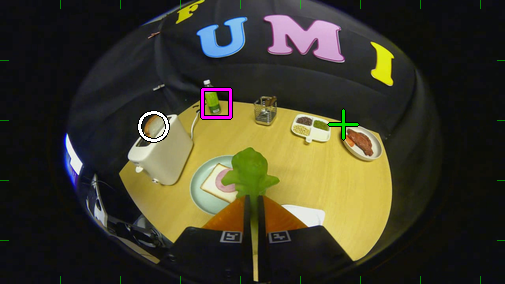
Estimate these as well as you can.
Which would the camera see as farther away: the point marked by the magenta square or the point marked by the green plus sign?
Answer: point marked by the magenta square
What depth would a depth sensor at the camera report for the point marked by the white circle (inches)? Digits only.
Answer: 11.5
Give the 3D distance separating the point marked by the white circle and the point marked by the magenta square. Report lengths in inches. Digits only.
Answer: 14.3
